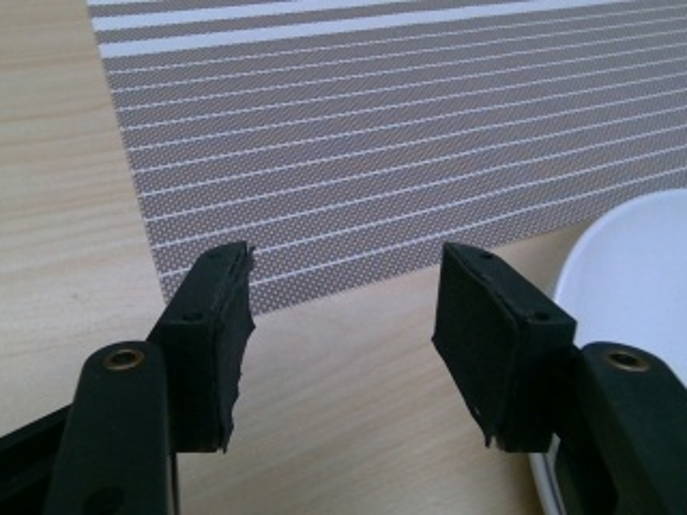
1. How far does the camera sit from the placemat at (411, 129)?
Looking through the camera, the placemat at (411, 129) is about 232 mm away.
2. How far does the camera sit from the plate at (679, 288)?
Looking through the camera, the plate at (679, 288) is about 200 mm away.
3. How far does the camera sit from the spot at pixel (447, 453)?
Looking through the camera, the spot at pixel (447, 453) is about 156 mm away.
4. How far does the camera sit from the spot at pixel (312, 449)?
Looking through the camera, the spot at pixel (312, 449) is about 147 mm away.
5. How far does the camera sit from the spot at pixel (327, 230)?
Looking through the camera, the spot at pixel (327, 230) is about 191 mm away.
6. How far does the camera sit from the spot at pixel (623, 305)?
Looking through the camera, the spot at pixel (623, 305) is about 188 mm away.
